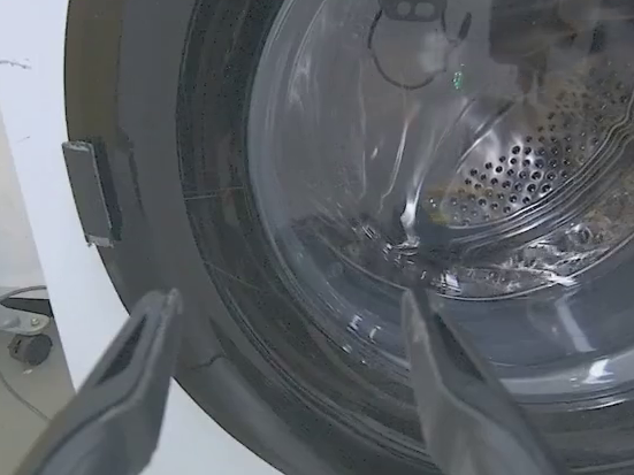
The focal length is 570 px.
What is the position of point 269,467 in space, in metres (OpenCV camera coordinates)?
(-0.039, 0.183, 0.433)

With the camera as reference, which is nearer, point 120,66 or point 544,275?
point 120,66

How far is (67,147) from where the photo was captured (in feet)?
0.980

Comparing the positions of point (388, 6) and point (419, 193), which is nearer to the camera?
point (388, 6)

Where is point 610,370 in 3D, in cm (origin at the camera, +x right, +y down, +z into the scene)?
(19.6, 9.0, 37.2)

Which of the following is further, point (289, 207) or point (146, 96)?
point (289, 207)

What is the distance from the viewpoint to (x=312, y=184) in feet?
1.193

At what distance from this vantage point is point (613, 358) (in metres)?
0.372

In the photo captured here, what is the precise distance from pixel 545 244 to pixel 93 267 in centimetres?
30.4

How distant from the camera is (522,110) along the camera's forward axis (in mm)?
348

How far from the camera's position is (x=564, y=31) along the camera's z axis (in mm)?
322

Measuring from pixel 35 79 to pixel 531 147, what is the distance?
0.301m

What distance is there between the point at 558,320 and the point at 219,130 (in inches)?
10.15

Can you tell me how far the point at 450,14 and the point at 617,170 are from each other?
5.66 inches

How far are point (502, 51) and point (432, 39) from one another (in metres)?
0.041

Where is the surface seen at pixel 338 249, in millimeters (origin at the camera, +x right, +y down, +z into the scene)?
(14, 9, 382)

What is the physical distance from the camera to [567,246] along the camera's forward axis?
377mm

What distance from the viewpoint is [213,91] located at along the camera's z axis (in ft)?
1.032

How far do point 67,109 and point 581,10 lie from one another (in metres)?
0.284

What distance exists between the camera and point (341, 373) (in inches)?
14.66

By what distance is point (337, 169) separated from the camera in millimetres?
365
